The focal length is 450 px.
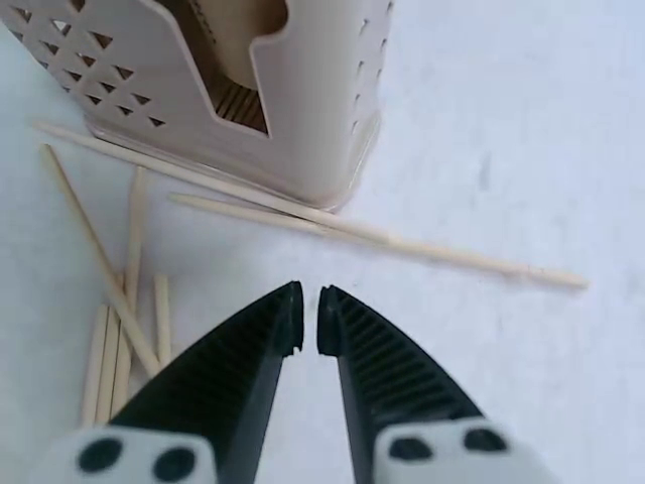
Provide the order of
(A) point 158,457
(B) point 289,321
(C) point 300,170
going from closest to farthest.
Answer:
1. (A) point 158,457
2. (B) point 289,321
3. (C) point 300,170

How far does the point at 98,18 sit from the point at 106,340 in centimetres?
12.7

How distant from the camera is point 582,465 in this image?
0.590ft

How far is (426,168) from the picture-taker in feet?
0.742

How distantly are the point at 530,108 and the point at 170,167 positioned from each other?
0.186m

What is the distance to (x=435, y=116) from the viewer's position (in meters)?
0.237

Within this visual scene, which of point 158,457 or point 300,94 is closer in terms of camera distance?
point 158,457

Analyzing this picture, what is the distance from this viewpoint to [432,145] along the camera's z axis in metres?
0.231

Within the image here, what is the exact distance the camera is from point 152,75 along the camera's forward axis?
0.160 m

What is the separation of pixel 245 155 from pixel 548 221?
144 mm

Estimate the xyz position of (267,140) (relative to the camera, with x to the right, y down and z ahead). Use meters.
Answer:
(-0.024, -0.038, 0.168)

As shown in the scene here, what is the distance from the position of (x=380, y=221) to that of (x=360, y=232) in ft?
0.038

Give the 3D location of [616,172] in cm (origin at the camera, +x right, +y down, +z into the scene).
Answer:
(14.1, -3.4, 22.5)

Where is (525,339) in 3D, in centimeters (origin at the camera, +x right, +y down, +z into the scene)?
(8.4, 4.2, 19.7)

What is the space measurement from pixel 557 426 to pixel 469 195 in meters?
0.107

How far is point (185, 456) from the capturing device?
0.073 meters

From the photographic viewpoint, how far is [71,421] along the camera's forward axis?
0.185 metres

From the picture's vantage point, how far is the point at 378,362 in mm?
104

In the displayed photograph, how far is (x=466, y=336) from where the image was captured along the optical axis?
0.648ft

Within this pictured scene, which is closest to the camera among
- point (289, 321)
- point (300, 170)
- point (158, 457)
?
point (158, 457)

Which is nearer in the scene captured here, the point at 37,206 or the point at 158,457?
the point at 158,457

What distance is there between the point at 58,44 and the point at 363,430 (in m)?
0.173

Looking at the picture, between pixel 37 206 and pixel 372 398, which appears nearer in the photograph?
pixel 372 398
